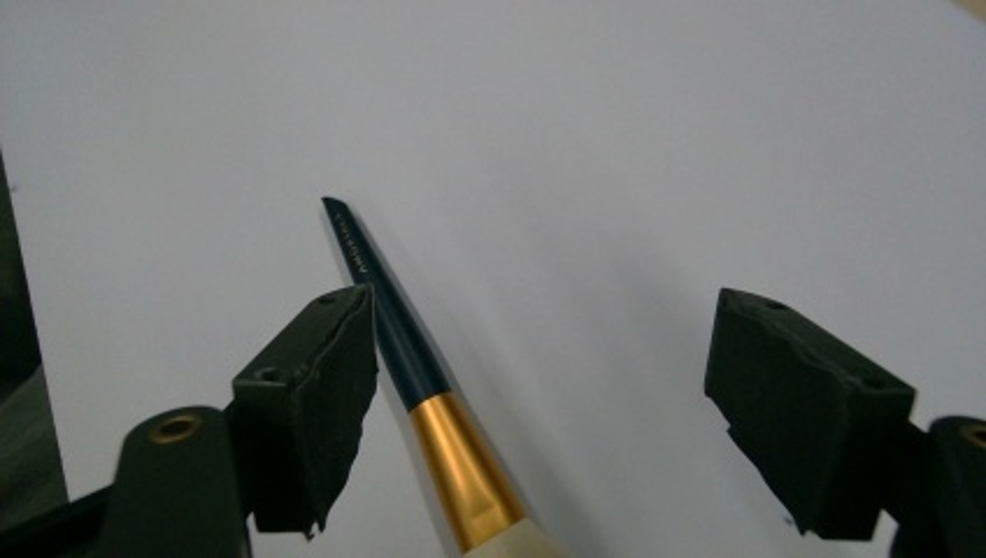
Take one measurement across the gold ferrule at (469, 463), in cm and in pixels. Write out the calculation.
True size ≈ 2.0 cm
Edge pixels: (435, 481), (491, 453)
Size in the image = √((491 - 435)² + (481 - 453)²) = 63 px
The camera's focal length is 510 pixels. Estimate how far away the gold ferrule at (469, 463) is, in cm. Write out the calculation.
Distance from the camera = focal length · true size / size in the image = 510 · 2.0 / 63 = 16.2 cm
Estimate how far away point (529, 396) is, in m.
0.184
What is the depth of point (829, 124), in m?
0.248
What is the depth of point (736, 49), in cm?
26.9
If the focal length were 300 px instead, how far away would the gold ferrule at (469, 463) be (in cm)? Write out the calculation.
Distance from the camera = focal length · true size / size in the image = 300 · 2.0 / 63 = 9.5 cm
